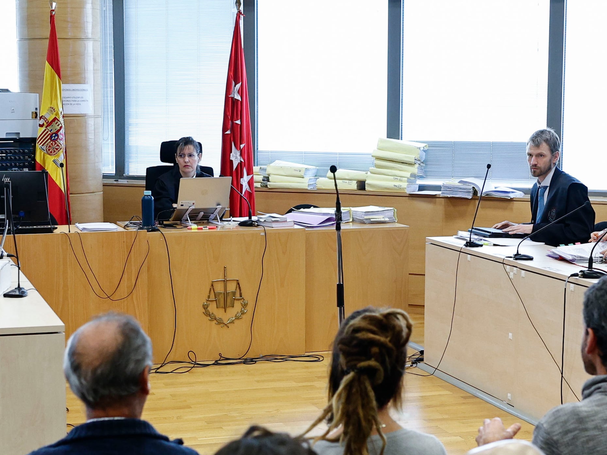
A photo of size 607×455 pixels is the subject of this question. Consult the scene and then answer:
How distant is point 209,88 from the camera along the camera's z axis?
9252 mm

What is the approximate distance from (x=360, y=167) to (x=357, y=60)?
2.55ft

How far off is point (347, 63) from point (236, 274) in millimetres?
2447

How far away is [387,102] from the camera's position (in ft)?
29.3

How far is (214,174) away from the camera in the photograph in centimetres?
865

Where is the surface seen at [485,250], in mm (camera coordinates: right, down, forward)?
(962, 124, 6464)

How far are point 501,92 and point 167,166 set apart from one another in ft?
7.82

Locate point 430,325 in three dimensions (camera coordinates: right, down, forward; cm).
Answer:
(73, 57, 707)

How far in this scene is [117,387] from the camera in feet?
8.62

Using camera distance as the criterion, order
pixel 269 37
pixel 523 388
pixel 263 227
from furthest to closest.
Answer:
pixel 269 37 → pixel 263 227 → pixel 523 388

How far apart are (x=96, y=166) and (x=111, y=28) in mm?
1338

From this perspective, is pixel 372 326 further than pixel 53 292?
No

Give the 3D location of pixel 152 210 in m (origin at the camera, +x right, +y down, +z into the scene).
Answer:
(-0.86, -0.09, 7.05)

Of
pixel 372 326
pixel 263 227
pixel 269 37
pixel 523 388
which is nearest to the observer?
pixel 372 326

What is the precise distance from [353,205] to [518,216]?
1.13m

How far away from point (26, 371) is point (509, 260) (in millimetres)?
2767

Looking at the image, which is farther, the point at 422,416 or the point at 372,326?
the point at 422,416

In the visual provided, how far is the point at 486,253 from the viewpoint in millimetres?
6377

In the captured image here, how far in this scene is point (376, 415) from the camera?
2596 millimetres

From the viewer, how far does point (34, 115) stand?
26.2 ft

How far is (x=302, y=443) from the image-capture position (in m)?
1.70

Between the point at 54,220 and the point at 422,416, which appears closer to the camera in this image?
the point at 422,416

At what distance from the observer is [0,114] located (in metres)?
7.84
